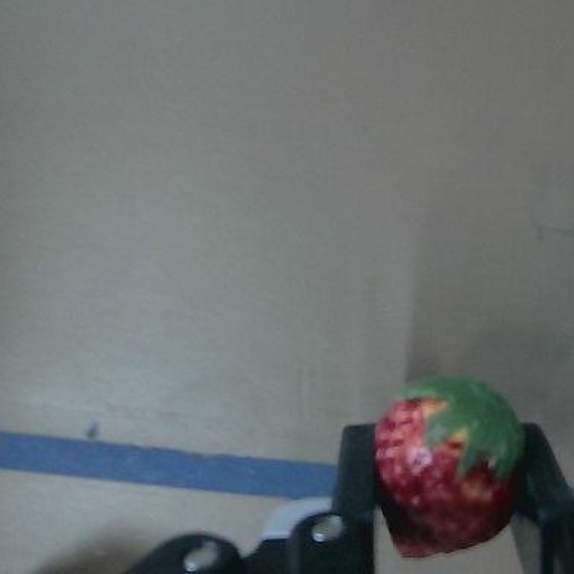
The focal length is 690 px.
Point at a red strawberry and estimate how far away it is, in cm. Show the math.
Position in the image: (448, 441)
Edges: (377, 467), (515, 467)
Span in pixels = 515 - 377 = 138 px
Physical span ≈ 2.7 cm
Depth = focal length · physical span / span in pixels = 690 · 2.7 / 138 = 13.5 cm
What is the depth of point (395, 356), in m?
0.175
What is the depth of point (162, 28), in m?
0.174
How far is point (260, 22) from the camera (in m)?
0.173
